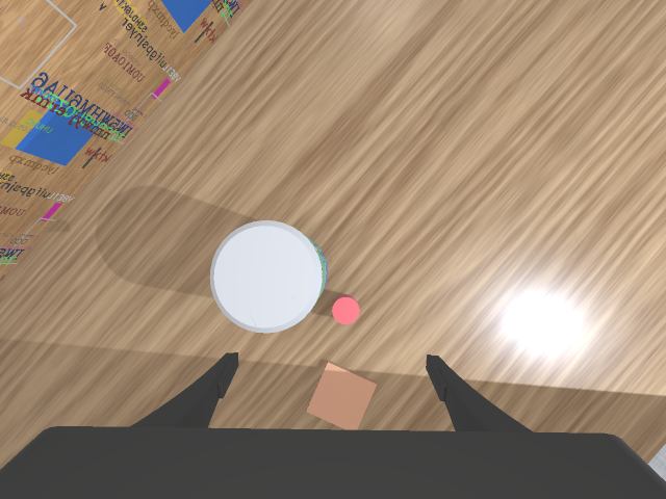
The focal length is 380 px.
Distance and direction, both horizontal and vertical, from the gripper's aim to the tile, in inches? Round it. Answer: right: 0; down: 5
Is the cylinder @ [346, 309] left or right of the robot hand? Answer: right
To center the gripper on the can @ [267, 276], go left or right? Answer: left
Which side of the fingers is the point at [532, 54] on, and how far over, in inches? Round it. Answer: right: 7
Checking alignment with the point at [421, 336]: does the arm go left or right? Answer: right
